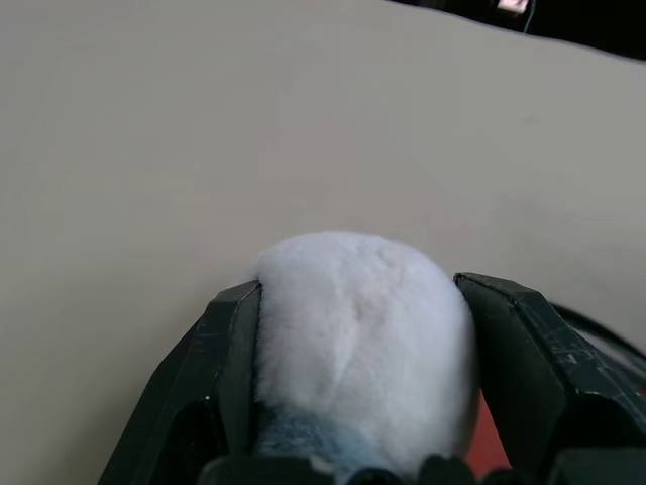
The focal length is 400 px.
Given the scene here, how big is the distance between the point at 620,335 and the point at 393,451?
0.513ft

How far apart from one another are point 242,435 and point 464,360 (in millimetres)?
45

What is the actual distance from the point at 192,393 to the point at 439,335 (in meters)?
0.046

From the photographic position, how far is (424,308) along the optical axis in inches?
3.08

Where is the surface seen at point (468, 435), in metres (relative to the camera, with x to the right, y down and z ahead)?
(0.028, 0.037, 0.075)

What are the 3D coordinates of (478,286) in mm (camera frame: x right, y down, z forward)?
(35, 9, 89)

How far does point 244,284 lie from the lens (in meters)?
0.090

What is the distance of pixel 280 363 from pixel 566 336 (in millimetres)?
51

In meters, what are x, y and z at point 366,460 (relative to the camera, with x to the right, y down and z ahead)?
(0.007, 0.035, 0.063)

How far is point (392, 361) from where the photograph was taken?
0.232 feet

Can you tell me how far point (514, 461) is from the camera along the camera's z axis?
0.231 feet

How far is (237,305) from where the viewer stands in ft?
0.249

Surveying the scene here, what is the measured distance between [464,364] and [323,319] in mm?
30

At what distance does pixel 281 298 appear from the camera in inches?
3.31

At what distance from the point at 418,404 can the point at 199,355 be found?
1.52 inches

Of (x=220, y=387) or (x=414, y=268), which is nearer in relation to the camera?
(x=220, y=387)

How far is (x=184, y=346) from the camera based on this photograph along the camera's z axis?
0.222ft

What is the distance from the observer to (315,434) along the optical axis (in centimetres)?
6.6

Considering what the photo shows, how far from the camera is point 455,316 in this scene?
0.272 feet

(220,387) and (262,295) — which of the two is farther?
(262,295)
